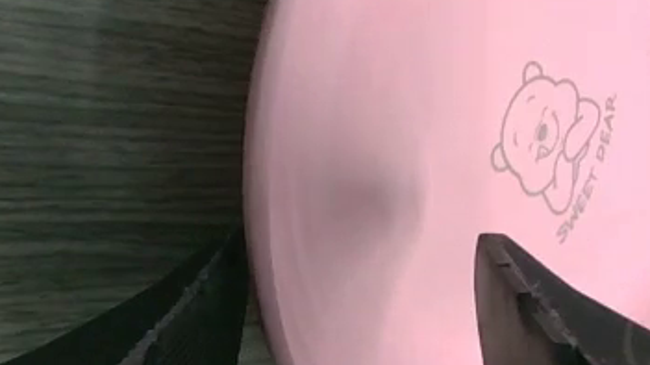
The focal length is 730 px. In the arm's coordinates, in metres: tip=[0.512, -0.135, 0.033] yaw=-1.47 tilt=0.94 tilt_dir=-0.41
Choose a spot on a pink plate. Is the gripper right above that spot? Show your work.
Pink plate: pixel (537, 30)
Where the gripper would land: (341, 235)
Error right in the image: about 0.059 m
Error up in the image: about 0.046 m
Image right, in the arm's axes = (cos(yaw), sin(yaw)) = (cos(-1.47), sin(-1.47)) = (0.101, -0.995)
Image up, in the arm's axes = (-sin(yaw), cos(yaw)) = (0.995, 0.101)
Move = error right * image right + error up * image up = 0.059 * (0.101, -0.995) + 0.046 * (0.995, 0.101) = (0.052, -0.054) m
Target = tip + move = (0.512, -0.135) + (0.052, -0.054) = (0.564, -0.189) m
Length of the move = sqrt(0.052^2 + (-0.054)^2) = 0.075 m
Lined up (within 0.02 m)? 0.075 >= 0.02, so no
